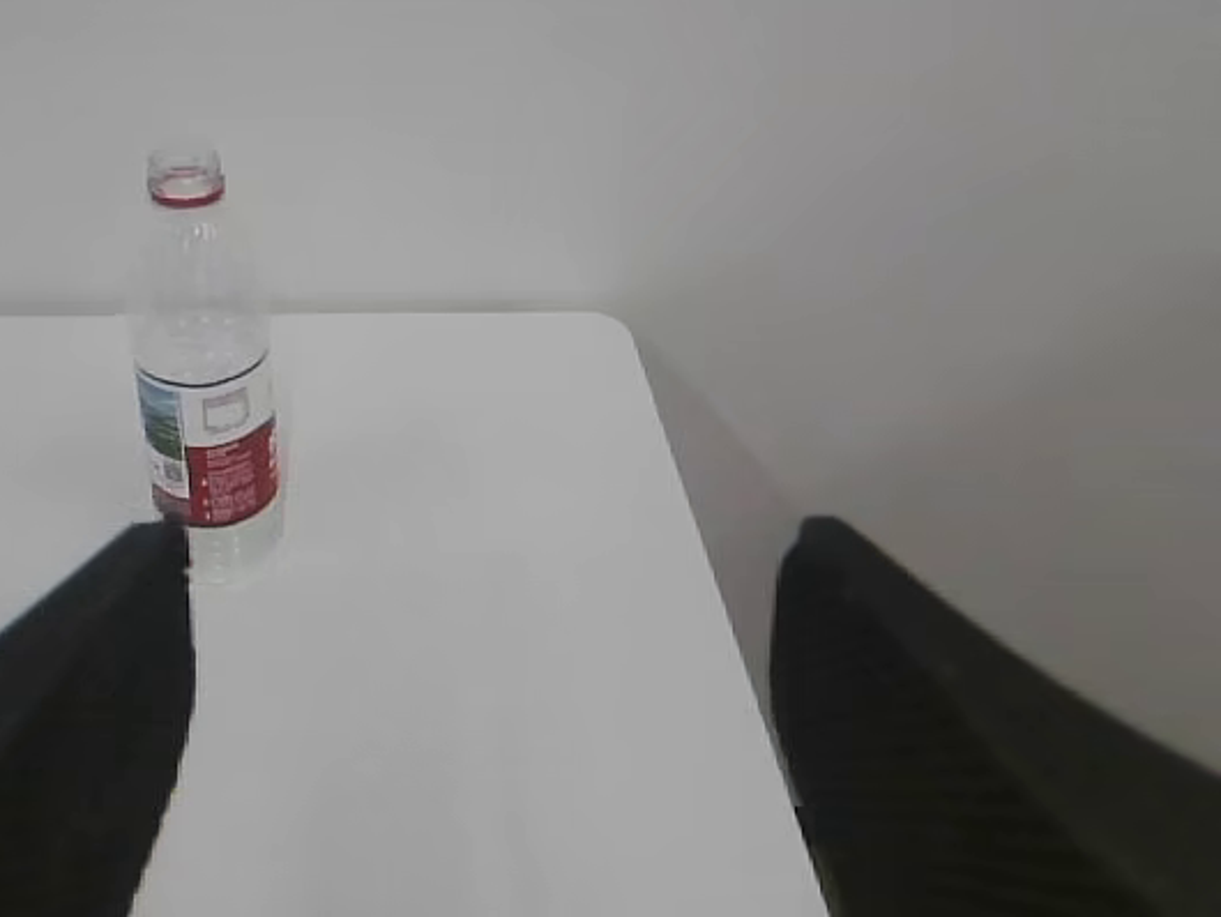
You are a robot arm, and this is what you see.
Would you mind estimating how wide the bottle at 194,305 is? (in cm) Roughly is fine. I'd say 6 centimeters.
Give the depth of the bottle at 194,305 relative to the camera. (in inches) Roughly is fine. About 19 inches.
